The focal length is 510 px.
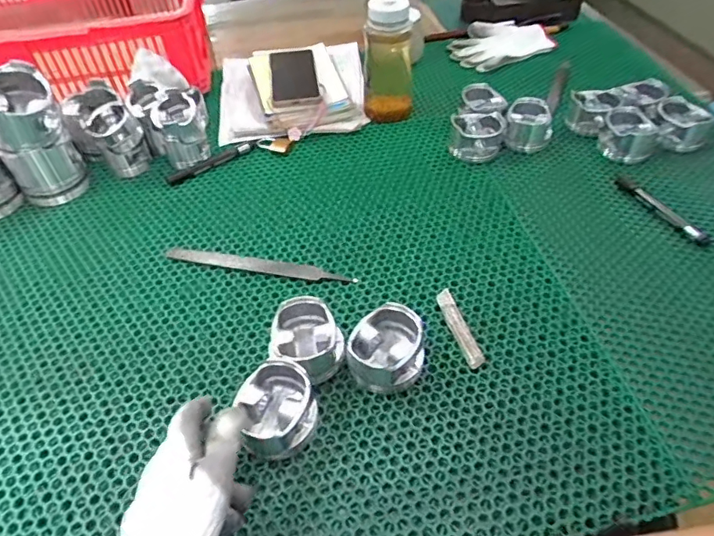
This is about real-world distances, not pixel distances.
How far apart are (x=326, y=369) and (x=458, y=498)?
6.75 inches

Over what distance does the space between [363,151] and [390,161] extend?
0.048 metres

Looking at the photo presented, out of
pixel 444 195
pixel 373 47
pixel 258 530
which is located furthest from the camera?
pixel 373 47

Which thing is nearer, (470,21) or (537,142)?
(537,142)

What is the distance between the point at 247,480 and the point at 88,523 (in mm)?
132

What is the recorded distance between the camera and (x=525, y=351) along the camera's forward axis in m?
0.517

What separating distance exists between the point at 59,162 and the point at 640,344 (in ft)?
2.480

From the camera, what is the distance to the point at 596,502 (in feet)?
1.373

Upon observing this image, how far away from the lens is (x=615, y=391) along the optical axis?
48.2 centimetres

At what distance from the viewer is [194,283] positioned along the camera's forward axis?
603 mm

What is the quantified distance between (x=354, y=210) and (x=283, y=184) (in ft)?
0.392

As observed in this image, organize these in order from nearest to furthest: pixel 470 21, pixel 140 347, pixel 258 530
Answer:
1. pixel 258 530
2. pixel 140 347
3. pixel 470 21

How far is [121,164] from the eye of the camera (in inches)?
29.29

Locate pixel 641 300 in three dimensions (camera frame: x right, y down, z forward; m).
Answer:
(0.307, 0.035, 0.550)

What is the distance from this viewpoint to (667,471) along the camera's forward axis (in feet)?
1.416

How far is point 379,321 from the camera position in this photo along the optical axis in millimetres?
513

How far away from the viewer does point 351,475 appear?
444 millimetres

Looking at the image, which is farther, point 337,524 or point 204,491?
point 337,524

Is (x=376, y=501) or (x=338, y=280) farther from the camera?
(x=338, y=280)

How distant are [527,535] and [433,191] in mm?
441

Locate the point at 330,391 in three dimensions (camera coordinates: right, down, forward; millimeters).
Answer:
(-26, 121, 497)

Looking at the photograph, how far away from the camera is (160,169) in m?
0.767

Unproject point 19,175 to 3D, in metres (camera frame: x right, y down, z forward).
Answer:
(-0.455, -0.125, 0.687)
